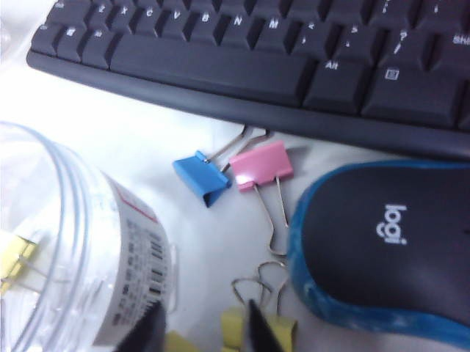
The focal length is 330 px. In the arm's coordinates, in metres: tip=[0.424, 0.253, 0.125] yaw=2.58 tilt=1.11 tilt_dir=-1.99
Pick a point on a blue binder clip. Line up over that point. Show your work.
Blue binder clip: pixel (198, 170)
Going straight down, the gripper lands at: (237, 320)
Error right in the image: about -0.019 m
Error up in the image: about 0.065 m
Image right, in the arm's axes = (cos(yaw), sin(yaw)) = (cos(2.58), sin(2.58)) = (-0.846, 0.533)
Image up, in the arm's axes = (-sin(yaw), cos(yaw)) = (-0.533, -0.846)
Move = error right * image right + error up * image up = -0.019 * (-0.846, 0.533) + 0.065 * (-0.533, -0.846) = (-0.019, -0.065) m
Target = tip + move = (0.424, 0.253) + (-0.019, -0.065) = (0.405, 0.188) m
Distance to move = sqrt((-0.019)^2 + (-0.065)^2) = 0.068 m
Already lined up (within 0.02 m)? 0.068 >= 0.02, so no
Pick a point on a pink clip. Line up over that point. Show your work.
Pink clip: pixel (258, 166)
Going straight down, the gripper lands at: (237, 320)
Error right in the image: about 0.009 m
Error up in the image: about 0.062 m
Image right, in the arm's axes = (cos(yaw), sin(yaw)) = (cos(2.58), sin(2.58)) = (-0.846, 0.533)
Image up, in the arm's axes = (-sin(yaw), cos(yaw)) = (-0.533, -0.846)
Move = error right * image right + error up * image up = 0.009 * (-0.846, 0.533) + 0.062 * (-0.533, -0.846) = (-0.041, -0.048) m
Target = tip + move = (0.424, 0.253) + (-0.041, -0.048) = (0.383, 0.205) m
Distance to move = sqrt((-0.041)^2 + (-0.048)^2) = 0.063 m
Already lined up (within 0.02 m)? 0.063 >= 0.02, so no
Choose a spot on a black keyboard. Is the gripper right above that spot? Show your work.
Black keyboard: pixel (360, 72)
Going straight down, the gripper lands at: (237, 320)
Error right in the image: about 0.055 m
Error up in the image: about 0.090 m
Image right, in the arm's axes = (cos(yaw), sin(yaw)) = (cos(2.58), sin(2.58)) = (-0.846, 0.533)
Image up, in the arm's axes = (-sin(yaw), cos(yaw)) = (-0.533, -0.846)
Move = error right * image right + error up * image up = 0.055 * (-0.846, 0.533) + 0.090 * (-0.533, -0.846) = (-0.095, -0.047) m
Target = tip + move = (0.424, 0.253) + (-0.095, -0.047) = (0.329, 0.206) m
Distance to move = sqrt((-0.095)^2 + (-0.047)^2) = 0.106 m
Lined up (within 0.02 m)? 0.106 >= 0.02, so no
